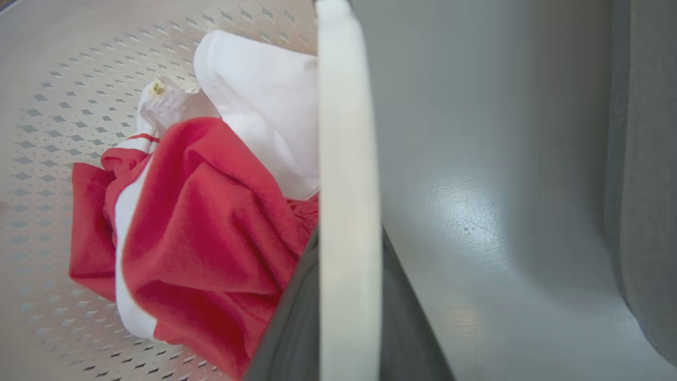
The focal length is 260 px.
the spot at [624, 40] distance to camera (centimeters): 15.0
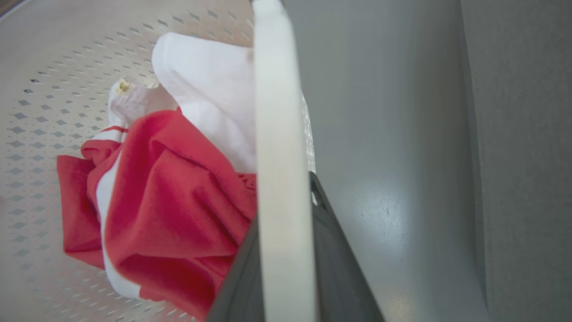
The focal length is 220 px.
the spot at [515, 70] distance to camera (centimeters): 16.0
